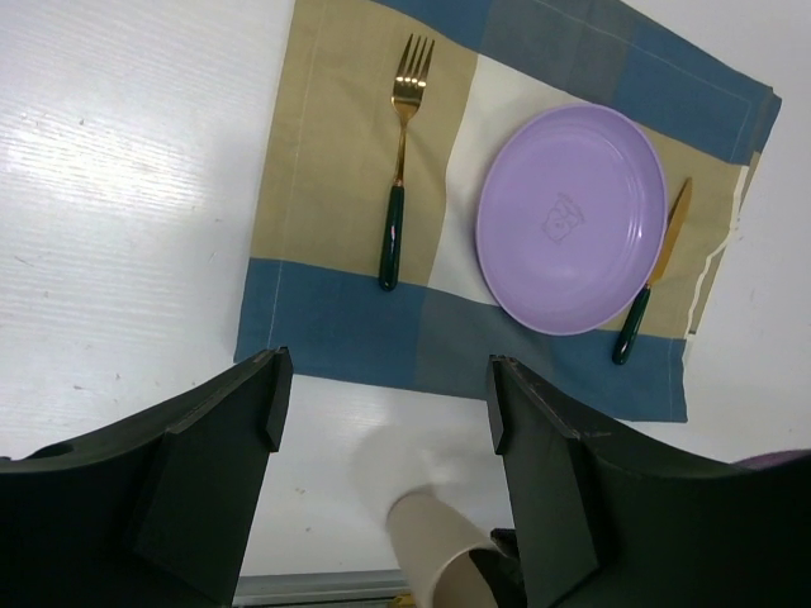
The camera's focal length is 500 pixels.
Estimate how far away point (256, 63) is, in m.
0.340
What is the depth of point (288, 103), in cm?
35.1
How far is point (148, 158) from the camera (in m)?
0.332
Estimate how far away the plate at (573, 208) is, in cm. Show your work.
Actual size: about 19.7 cm
Edge pixels: (541, 330), (602, 107)
Size in pixels = sqrt((602 - 541)^2 + (330 - 107)^2) = 231 px
Distance from the camera = focal length * actual size / size in pixels = 500 * 19.7 / 231 = 42.6 cm
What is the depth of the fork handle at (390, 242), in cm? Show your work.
Actual size: about 8.4 cm
Edge pixels: (387, 290), (396, 184)
Size in pixels = sqrt((396 - 387)^2 + (290 - 184)^2) = 106 px
Distance from the camera = focal length * actual size / size in pixels = 500 * 8.4 / 106 = 39.6 cm
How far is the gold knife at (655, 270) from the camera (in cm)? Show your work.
Actual size: about 19.2 cm
Edge pixels: (616, 363), (691, 185)
Size in pixels = sqrt((691 - 616)^2 + (363 - 185)^2) = 193 px
Distance from the camera = focal length * actual size / size in pixels = 500 * 19.2 / 193 = 49.7 cm
